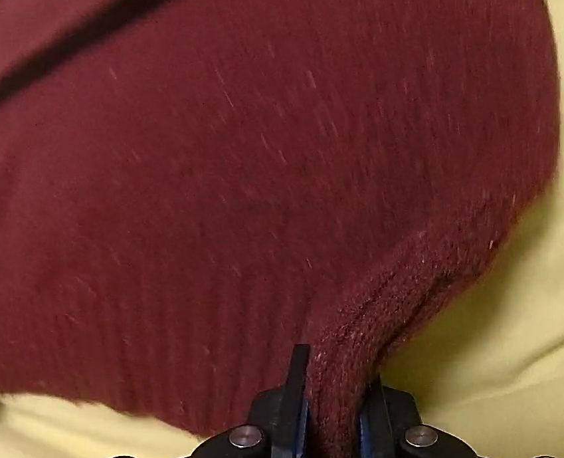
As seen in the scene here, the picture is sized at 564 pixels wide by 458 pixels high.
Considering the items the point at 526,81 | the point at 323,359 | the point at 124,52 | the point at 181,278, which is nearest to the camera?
the point at 323,359

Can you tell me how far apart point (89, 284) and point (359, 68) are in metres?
0.151

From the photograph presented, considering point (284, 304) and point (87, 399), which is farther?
point (87, 399)

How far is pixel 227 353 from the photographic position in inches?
5.69

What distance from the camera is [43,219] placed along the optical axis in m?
0.212

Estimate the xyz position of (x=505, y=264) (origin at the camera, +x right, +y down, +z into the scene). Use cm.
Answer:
(7.7, 1.2, 12.6)

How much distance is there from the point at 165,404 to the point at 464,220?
13.6 cm

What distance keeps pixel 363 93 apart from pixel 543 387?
123 mm

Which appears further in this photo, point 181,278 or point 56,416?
point 56,416

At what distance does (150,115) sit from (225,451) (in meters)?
0.165

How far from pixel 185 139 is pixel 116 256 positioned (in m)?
0.060

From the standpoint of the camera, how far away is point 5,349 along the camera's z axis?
22.0cm

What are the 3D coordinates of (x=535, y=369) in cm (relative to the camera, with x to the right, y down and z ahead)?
(8.5, 4.8, 11.4)

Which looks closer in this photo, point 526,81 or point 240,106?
point 526,81

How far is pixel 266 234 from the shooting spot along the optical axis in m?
0.148

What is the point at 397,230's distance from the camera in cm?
13.0

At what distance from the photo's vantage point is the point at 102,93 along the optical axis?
0.221 meters

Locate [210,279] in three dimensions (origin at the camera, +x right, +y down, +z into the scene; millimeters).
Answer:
(-27, 19, 152)

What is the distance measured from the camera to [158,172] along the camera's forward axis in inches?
6.96

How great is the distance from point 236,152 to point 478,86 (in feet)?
0.314

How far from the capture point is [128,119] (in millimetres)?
199

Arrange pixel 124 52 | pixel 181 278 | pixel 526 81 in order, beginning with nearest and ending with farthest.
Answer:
pixel 526 81
pixel 181 278
pixel 124 52

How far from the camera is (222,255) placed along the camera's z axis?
15.3 cm
